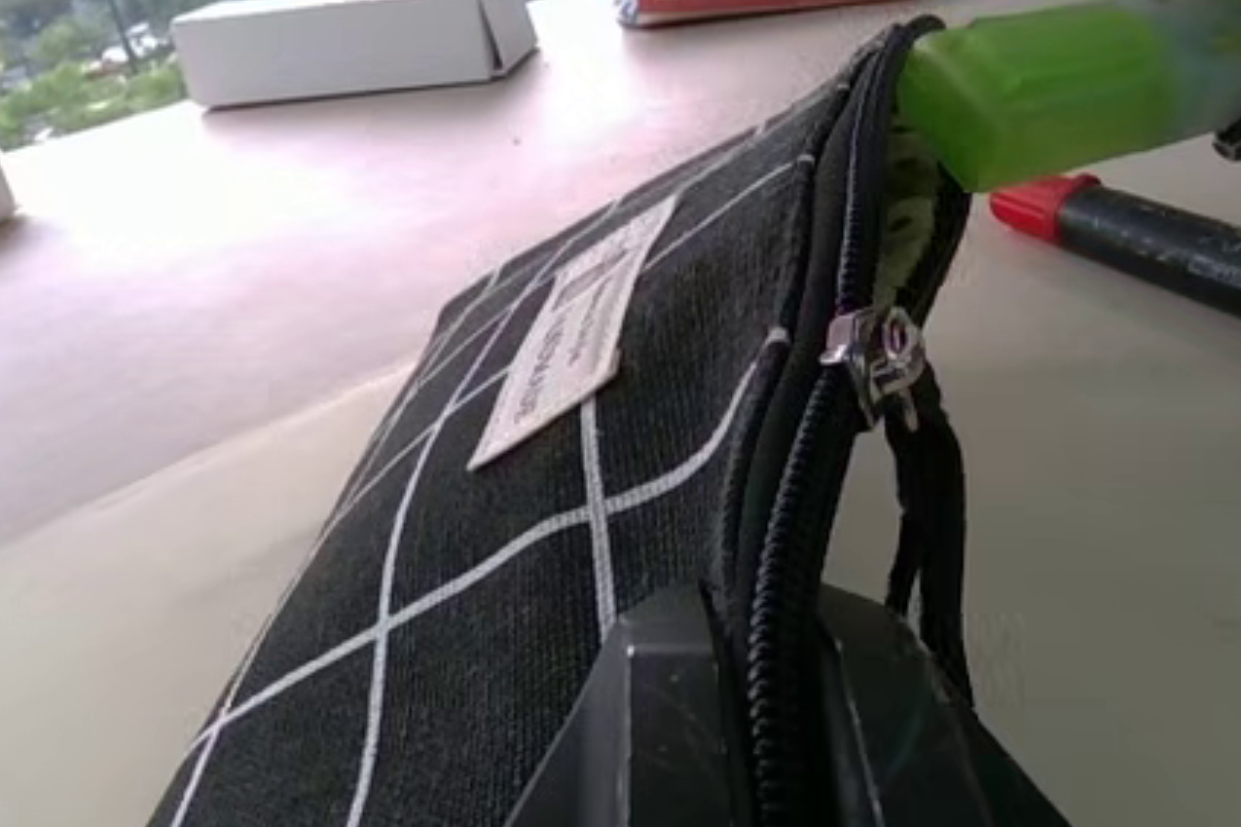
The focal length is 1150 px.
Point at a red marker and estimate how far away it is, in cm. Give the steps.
Location: (1222, 273)
Endpoints: (1192, 297), (1216, 219)
Apparent size = √((1216 − 1192)² + (297 − 219)²) = 82 px
Real size ≈ 1.8 cm
Depth = focal length × real size / apparent size = 1150 × 1.8 / 82 = 25.2 cm
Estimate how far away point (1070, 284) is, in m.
0.28
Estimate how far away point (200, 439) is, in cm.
26.2
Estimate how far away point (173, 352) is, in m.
0.31
